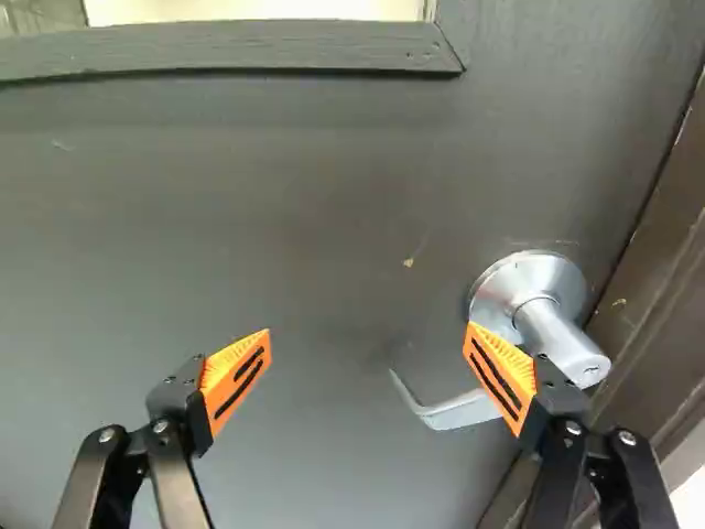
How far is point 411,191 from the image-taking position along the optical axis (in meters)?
0.171

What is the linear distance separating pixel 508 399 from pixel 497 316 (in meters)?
0.086

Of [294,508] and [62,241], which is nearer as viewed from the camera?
[62,241]

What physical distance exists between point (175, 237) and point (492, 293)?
236 mm

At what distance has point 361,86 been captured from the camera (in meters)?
0.145

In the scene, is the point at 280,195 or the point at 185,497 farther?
the point at 280,195

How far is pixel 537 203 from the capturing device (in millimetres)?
175

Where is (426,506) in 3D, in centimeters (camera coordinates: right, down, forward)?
(9.0, 31.8, 35.7)

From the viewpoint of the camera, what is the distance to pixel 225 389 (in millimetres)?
133

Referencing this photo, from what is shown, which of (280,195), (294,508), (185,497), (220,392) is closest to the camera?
(185,497)

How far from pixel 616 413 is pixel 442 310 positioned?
159 mm

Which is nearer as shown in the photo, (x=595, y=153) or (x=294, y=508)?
(x=595, y=153)

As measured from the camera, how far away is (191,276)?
198 mm

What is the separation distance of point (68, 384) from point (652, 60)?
52.0cm

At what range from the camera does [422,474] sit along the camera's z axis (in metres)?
0.321

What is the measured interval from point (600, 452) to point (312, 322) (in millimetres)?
182

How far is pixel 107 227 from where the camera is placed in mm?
180

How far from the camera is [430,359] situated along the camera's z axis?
9.34 inches

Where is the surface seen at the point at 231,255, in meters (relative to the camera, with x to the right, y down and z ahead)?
(-0.095, -0.016, 0.191)

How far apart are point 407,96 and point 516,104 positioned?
64 mm

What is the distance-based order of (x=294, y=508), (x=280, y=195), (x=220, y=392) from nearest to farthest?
(x=220, y=392) → (x=280, y=195) → (x=294, y=508)

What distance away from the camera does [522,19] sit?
0.437 ft

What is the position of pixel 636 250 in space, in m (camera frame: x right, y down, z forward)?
(0.188, -0.018, 0.176)
